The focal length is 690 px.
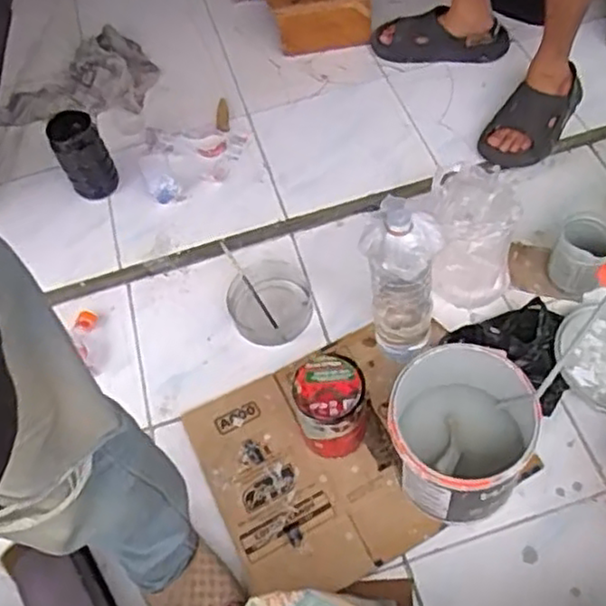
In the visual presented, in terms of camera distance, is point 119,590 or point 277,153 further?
point 277,153

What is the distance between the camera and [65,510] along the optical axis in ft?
2.09

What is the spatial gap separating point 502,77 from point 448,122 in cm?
15.5

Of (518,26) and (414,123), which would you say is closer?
(414,123)

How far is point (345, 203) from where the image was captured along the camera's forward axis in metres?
1.25

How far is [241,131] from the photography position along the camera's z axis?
136.5cm

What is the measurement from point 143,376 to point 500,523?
0.59 metres

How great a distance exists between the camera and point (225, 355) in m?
1.13

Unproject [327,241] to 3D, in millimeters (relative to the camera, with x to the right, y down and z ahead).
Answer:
(45, -113, 1239)

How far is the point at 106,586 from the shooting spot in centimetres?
91.1

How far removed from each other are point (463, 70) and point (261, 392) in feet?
2.65

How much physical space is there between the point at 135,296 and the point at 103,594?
49.8cm

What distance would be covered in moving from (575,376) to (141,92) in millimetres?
1034

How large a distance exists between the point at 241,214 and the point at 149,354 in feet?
0.96

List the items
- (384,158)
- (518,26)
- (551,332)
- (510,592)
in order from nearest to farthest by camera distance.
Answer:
1. (510,592)
2. (551,332)
3. (384,158)
4. (518,26)

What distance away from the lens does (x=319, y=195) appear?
124.8 cm

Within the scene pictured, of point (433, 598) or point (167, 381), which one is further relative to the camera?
point (167, 381)

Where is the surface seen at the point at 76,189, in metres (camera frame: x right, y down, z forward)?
(-0.423, -0.216, 1.302)

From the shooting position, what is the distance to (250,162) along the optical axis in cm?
132.2

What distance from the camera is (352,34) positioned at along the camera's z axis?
1472 millimetres

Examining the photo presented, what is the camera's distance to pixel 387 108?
4.501 feet

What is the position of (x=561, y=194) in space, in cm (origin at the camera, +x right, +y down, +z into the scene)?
(49.1, -21.0, 128.0)

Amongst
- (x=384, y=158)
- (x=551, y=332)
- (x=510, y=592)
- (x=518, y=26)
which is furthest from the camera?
(x=518, y=26)
